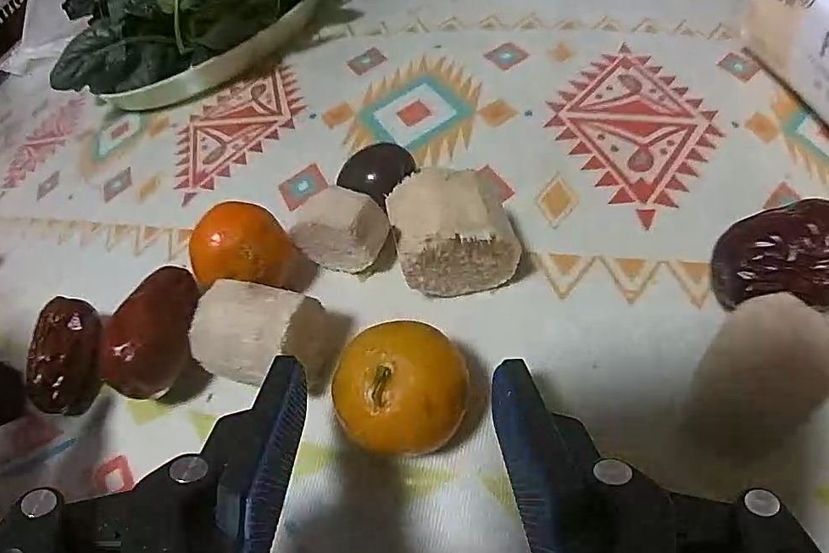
(1) For this image, determine the depth of the pale cut chunk near (x=457, y=241). Measure in mm. Reply in plain English.
Solution: It's 134 millimeters away.
(2) nearer the camera? the dark date near (x=806, y=248) or the dark round fruit near (x=377, y=168)
Reply in plain English.
Solution: The dark date is nearer.
(3) narrower than 10 millimeters, the pale cut chunk near (x=457, y=241)? Yes or no?
Solution: No.
